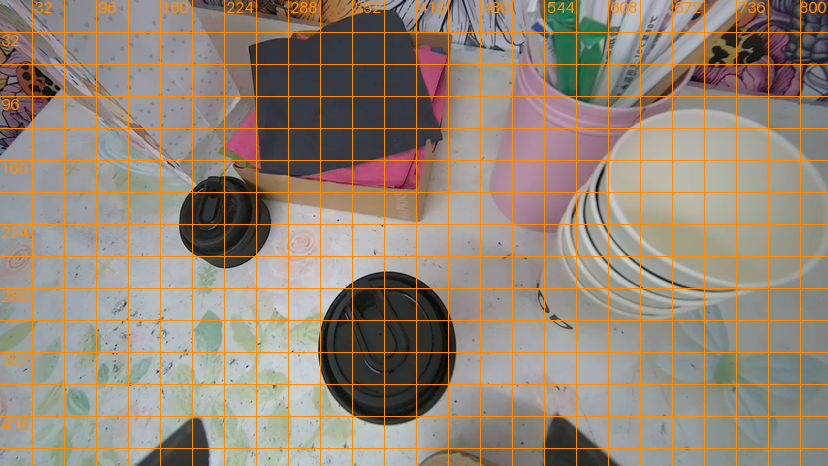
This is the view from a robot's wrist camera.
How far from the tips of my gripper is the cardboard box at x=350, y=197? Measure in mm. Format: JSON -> {"result_mm": 279}
